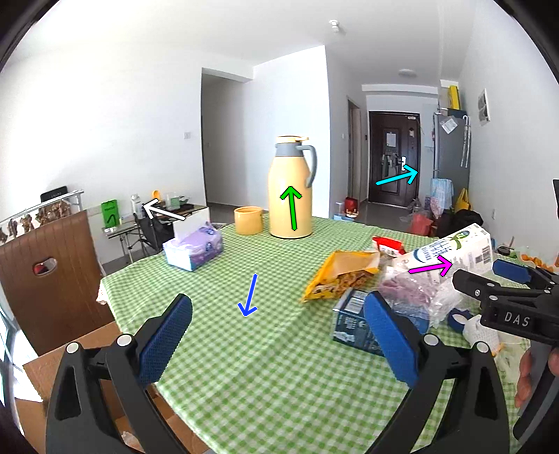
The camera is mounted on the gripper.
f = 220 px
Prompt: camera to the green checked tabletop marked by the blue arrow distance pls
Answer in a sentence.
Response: The camera is separated from the green checked tabletop marked by the blue arrow by 0.34 meters.

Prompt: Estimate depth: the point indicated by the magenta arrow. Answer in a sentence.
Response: The distance from the camera to the point indicated by the magenta arrow is 0.27 meters.

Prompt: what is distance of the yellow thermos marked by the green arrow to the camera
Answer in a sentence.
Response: Measured from the camera, the yellow thermos marked by the green arrow is 0.61 meters away.

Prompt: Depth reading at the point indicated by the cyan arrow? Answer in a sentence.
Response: The point indicated by the cyan arrow lies at roughly 3.83 meters from the camera.

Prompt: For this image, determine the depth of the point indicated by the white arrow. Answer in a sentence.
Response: The range from the camera to the point indicated by the white arrow is 1.96 meters.

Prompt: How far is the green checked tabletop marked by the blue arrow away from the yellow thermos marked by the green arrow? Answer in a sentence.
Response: The vector from the green checked tabletop marked by the blue arrow to the yellow thermos marked by the green arrow has a length of 0.39 meters.

